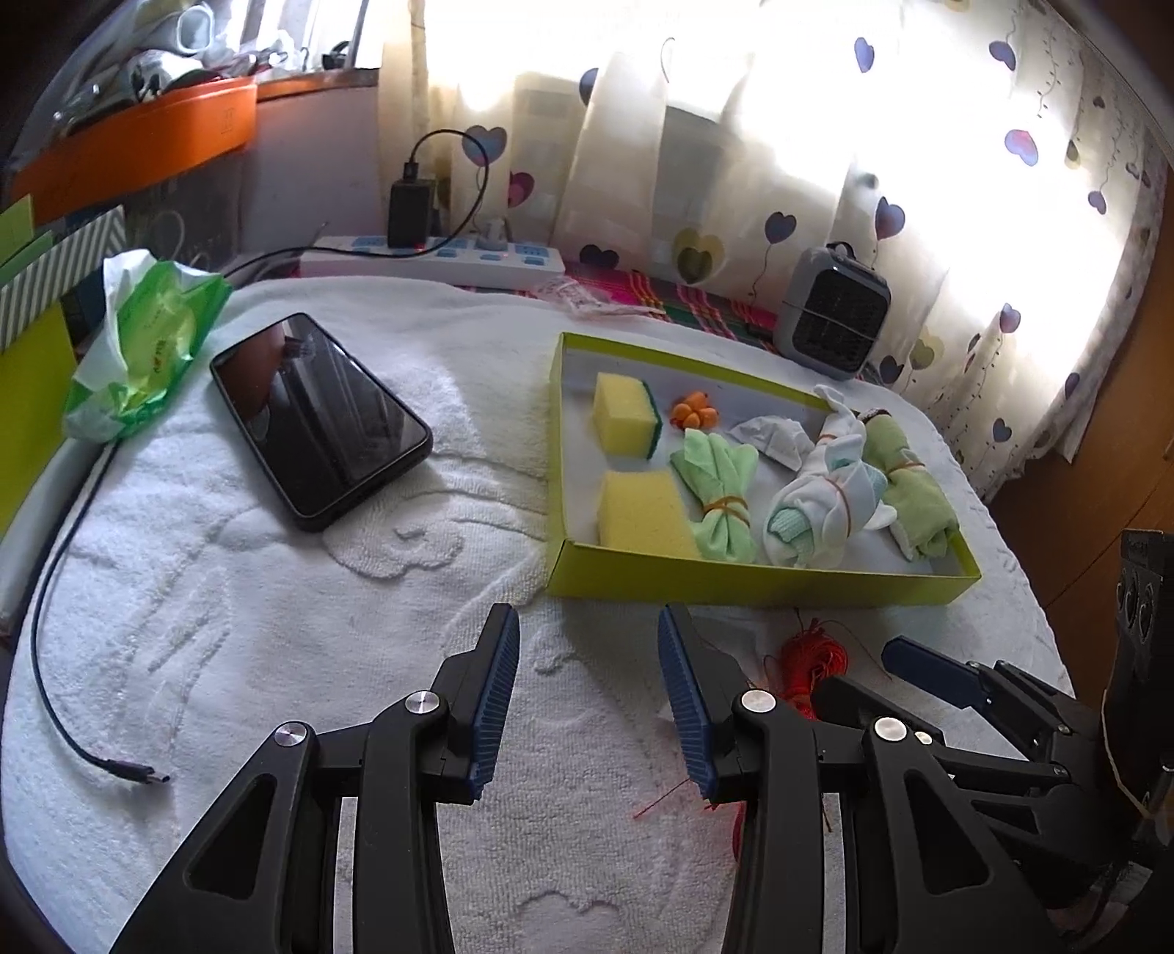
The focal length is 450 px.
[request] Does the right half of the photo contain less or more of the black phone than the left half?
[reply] less
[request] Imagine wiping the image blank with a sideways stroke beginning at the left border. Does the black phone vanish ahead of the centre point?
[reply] yes
